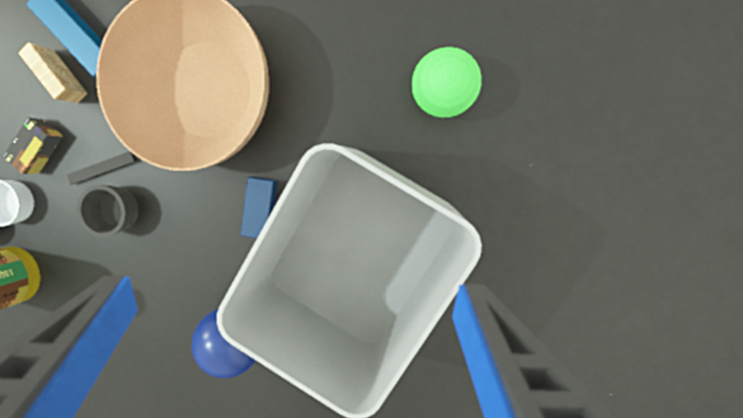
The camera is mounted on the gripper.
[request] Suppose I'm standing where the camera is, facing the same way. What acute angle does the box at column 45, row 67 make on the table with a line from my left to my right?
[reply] About 52 deg.
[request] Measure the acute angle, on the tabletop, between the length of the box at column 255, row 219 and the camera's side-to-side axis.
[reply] About 81 deg.
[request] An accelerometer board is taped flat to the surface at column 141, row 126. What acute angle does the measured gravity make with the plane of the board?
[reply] About 33 deg.
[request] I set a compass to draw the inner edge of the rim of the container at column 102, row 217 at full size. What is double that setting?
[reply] About 4.5 centimetres.
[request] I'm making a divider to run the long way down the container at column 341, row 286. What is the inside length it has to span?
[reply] About 15.9 centimetres.
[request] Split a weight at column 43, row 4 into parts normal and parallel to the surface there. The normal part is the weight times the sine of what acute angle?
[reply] About 90 deg.
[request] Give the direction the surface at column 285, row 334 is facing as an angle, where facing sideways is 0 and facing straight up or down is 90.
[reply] About 0 deg.
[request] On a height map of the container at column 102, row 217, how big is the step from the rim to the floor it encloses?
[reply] About 2.4 centimetres.
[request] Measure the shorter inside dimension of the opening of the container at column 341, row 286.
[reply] About 12.9 centimetres.
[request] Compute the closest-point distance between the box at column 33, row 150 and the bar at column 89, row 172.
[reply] About 3.0 centimetres.
